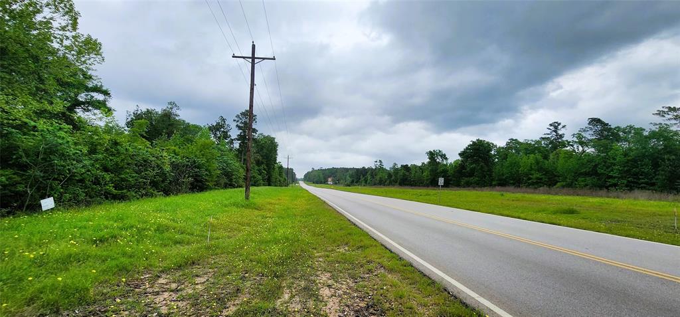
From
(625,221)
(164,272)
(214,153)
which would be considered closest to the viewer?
(164,272)

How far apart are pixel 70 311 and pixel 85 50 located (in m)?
17.3

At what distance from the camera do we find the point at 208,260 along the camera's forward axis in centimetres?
593

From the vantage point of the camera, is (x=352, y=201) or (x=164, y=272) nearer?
(x=164, y=272)

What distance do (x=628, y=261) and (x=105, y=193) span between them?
1933cm

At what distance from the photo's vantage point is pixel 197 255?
604 centimetres

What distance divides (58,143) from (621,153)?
6495 cm

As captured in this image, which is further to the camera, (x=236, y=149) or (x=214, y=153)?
(x=236, y=149)

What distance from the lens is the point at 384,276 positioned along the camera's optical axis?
5.23 meters

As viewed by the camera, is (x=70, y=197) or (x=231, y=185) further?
(x=231, y=185)

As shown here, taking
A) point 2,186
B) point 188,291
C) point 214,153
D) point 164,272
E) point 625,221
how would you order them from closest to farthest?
point 188,291 < point 164,272 < point 2,186 < point 625,221 < point 214,153

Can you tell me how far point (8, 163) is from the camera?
8.62m

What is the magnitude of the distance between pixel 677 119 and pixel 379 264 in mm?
62348

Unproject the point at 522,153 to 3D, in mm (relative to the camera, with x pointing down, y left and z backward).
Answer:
(-1389, -47850, -73125)

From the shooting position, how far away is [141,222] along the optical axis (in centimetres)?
803

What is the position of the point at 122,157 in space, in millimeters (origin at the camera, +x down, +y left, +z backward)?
(-36, 11656, -14984)

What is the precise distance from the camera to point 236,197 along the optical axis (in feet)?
64.1

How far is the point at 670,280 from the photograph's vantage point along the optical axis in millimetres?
4965

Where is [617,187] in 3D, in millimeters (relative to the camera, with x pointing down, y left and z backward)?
(4433, -43146, -43406)

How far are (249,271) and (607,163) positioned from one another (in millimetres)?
61640

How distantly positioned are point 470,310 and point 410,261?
7.90ft

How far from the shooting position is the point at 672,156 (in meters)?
38.2

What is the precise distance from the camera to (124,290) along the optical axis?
4164 mm
